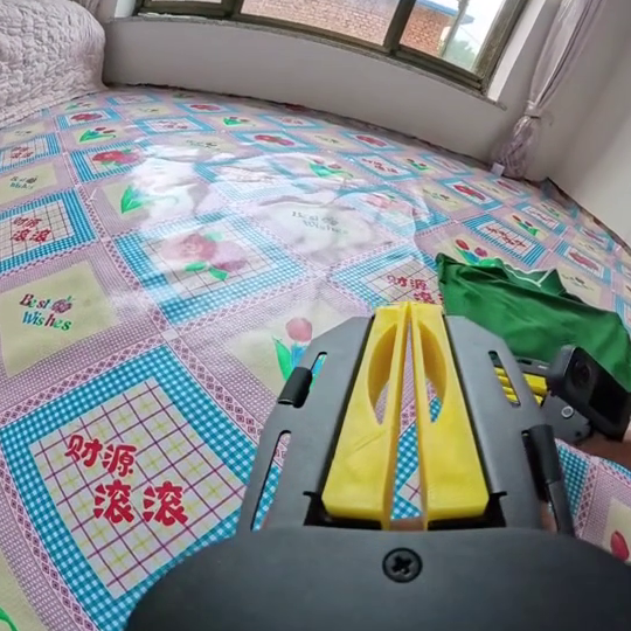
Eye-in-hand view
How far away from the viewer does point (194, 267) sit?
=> 0.62 metres
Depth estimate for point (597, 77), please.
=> 1.33 metres
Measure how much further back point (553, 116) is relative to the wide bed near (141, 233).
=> 0.95 metres
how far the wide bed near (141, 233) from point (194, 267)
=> 0.18 metres
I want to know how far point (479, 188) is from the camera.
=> 1.45 metres
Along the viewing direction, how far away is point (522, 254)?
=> 0.96 metres
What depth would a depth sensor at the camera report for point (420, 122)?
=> 1.85 metres
